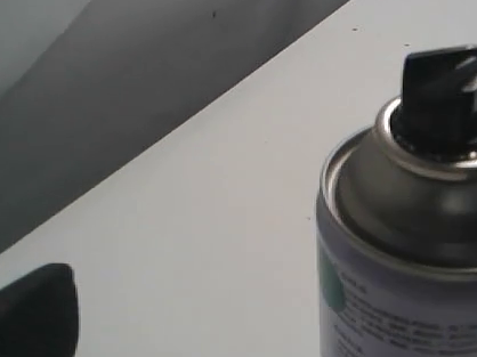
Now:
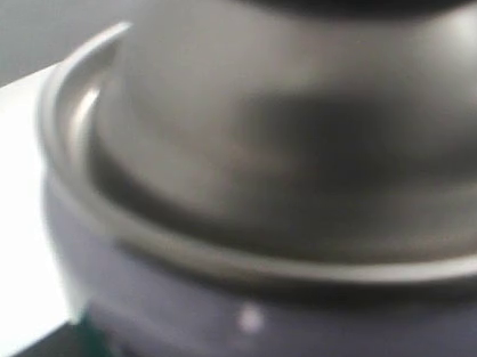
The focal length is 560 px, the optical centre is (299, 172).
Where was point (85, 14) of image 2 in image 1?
[225, 48]
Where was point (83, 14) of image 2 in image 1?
[224, 48]
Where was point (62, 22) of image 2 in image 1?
[210, 57]
